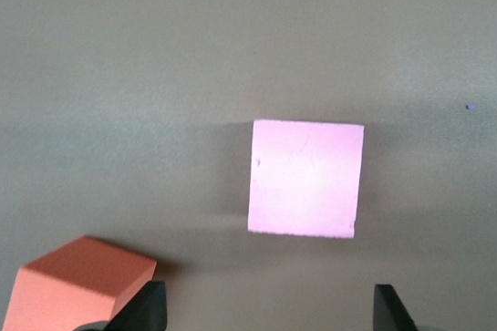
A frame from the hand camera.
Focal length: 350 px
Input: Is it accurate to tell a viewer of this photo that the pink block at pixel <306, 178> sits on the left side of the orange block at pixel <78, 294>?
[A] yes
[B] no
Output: B
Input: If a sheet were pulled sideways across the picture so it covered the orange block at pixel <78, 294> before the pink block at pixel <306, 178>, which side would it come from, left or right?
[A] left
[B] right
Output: A
